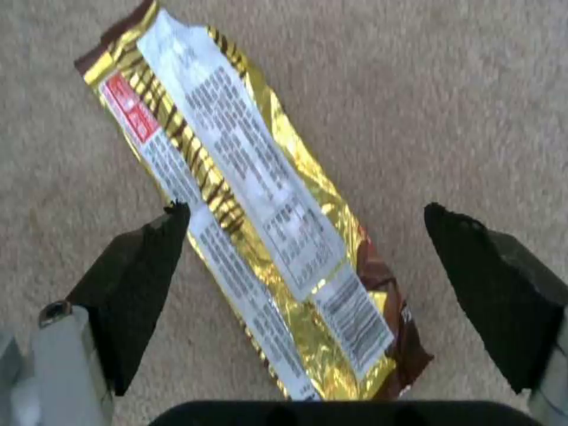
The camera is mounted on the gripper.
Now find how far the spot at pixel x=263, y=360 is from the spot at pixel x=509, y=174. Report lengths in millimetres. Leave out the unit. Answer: 155
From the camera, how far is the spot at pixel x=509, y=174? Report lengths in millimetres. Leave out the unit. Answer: 161
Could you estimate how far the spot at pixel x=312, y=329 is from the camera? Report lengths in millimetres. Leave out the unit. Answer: 147
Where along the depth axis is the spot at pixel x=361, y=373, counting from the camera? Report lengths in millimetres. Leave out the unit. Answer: 144
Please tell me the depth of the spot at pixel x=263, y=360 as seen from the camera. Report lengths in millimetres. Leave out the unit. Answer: 147
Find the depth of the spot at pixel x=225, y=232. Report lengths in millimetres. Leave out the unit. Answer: 148
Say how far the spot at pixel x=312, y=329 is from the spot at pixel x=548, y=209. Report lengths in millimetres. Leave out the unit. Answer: 142
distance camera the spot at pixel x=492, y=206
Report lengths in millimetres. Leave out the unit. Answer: 160
